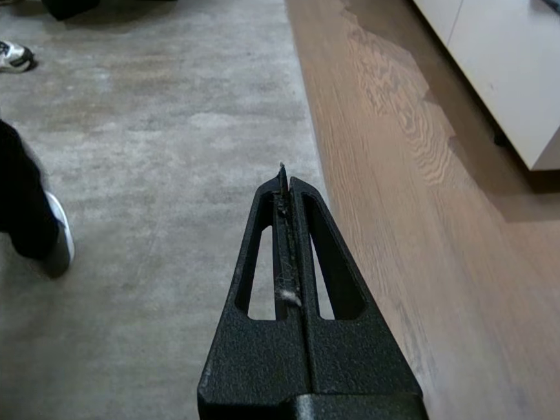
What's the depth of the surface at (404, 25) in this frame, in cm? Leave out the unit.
173.7
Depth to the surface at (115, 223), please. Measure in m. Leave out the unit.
1.031
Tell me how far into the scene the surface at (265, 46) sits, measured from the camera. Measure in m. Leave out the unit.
1.617
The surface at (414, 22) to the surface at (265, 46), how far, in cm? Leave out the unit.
64.2
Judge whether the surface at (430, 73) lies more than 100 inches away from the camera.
No
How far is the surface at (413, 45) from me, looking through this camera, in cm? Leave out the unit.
163.0
